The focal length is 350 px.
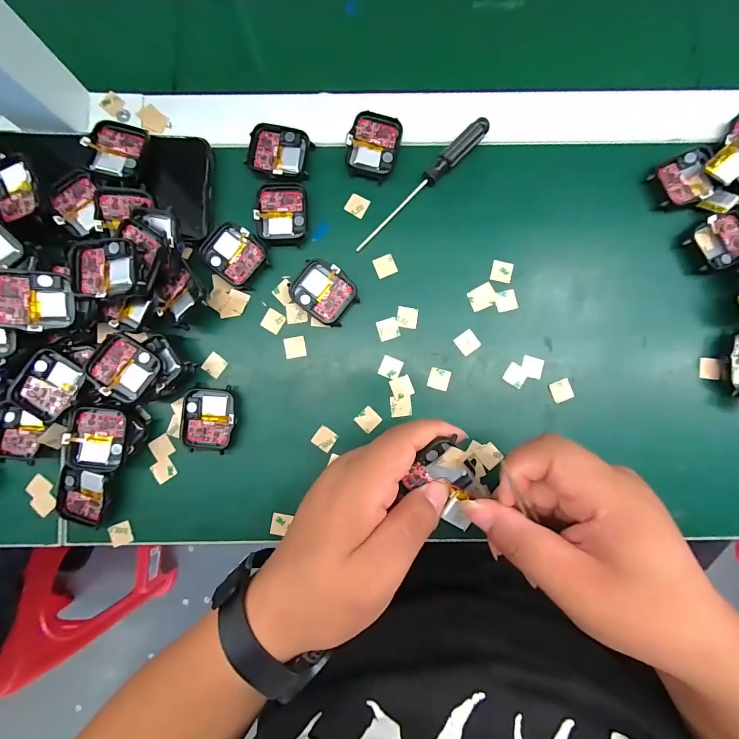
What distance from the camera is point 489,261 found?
0.26 meters

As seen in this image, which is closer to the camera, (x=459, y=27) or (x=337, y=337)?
(x=337, y=337)

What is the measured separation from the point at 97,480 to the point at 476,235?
33.0 centimetres

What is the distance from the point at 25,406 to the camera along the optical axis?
230 millimetres

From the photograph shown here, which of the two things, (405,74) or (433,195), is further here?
(405,74)

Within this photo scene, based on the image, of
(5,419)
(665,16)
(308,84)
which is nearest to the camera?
(5,419)

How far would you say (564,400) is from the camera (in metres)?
0.26

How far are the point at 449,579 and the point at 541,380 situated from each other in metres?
0.17

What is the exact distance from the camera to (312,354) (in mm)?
258

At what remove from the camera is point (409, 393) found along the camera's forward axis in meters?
0.26

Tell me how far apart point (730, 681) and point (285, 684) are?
0.21 m

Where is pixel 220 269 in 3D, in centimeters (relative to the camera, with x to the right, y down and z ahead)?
(-11.0, -7.3, 25.4)

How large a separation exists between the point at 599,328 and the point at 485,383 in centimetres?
9.7

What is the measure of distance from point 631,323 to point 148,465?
376 millimetres

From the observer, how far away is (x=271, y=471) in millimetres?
257

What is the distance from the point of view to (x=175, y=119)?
38.0 centimetres

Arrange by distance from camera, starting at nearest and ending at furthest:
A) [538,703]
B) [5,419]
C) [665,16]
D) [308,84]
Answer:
[538,703]
[5,419]
[308,84]
[665,16]

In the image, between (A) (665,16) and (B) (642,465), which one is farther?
(A) (665,16)

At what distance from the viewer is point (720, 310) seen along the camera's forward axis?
254 mm

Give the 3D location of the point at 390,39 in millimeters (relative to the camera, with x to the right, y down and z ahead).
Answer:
(43, -682, 713)

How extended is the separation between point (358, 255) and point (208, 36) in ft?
2.06

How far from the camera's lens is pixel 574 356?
0.844 ft

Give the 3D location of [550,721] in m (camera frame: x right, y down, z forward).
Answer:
(0.102, 0.197, 0.194)
